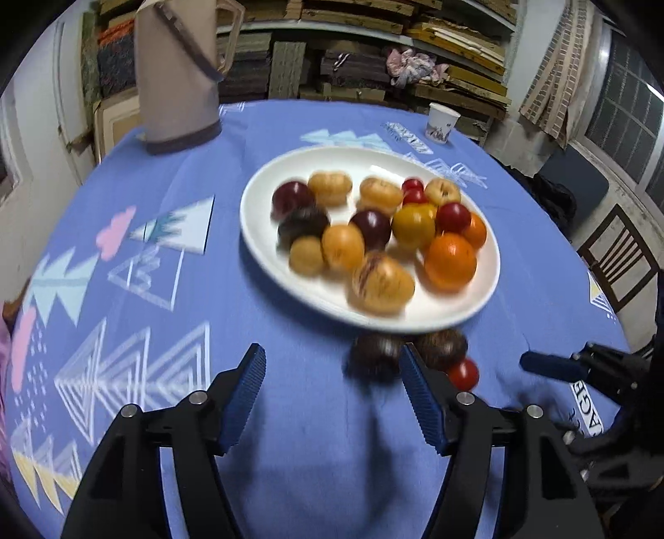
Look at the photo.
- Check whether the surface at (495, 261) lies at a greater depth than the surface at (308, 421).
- yes
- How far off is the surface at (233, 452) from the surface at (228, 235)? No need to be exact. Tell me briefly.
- The 3D distance between the surface at (228, 235) and the surface at (233, 452) comes to 190 millimetres.
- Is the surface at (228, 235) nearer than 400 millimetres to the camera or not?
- yes
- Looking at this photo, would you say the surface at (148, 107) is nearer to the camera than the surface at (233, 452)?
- no
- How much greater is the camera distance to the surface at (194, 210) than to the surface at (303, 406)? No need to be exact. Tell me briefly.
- With the surface at (303, 406) set to zero depth, the surface at (194, 210) sits at 99 millimetres.
